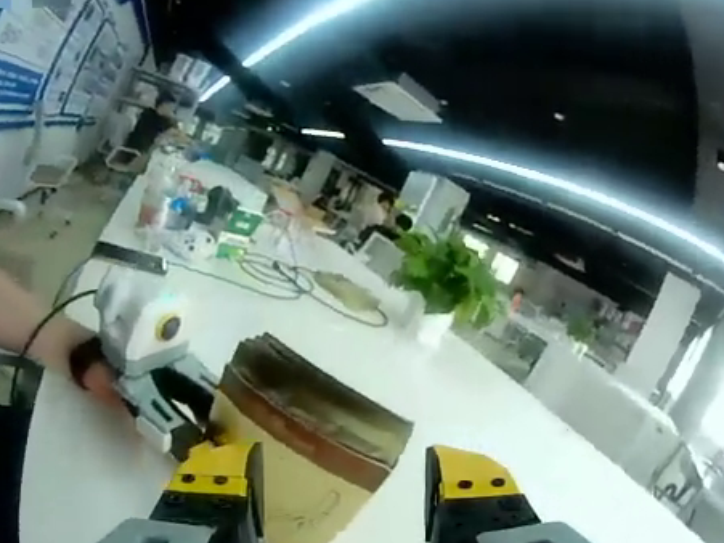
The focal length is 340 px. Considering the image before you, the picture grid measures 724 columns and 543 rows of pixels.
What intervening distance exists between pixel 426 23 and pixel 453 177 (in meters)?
2.98

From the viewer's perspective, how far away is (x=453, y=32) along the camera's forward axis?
7.487ft

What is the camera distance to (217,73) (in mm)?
4780

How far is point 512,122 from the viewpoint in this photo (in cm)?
319.0

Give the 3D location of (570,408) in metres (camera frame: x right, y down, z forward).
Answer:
(0.705, 0.451, 0.920)

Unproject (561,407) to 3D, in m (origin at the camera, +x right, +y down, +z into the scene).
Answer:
(0.678, 0.450, 0.945)

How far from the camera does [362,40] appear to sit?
2999 mm

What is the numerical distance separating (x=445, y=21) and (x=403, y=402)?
2.86 metres

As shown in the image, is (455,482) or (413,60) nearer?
(455,482)

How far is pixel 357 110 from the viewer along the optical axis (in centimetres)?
476.7

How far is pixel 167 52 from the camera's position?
4340mm

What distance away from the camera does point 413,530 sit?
28.9 centimetres

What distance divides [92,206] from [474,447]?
4.04m

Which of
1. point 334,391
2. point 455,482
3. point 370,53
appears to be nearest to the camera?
point 455,482

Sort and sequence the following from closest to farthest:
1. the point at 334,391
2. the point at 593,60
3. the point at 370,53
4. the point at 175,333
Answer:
the point at 334,391
the point at 175,333
the point at 593,60
the point at 370,53

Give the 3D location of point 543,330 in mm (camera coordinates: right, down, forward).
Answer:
(1846, 577, 3080)

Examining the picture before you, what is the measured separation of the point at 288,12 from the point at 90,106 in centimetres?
336.7

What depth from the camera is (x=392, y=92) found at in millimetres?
3637

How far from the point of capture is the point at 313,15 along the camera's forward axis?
255.1 centimetres

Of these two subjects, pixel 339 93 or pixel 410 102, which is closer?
pixel 410 102

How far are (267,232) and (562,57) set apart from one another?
2.45 meters

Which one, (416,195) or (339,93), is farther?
(416,195)

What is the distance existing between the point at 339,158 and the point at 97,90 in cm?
411.8
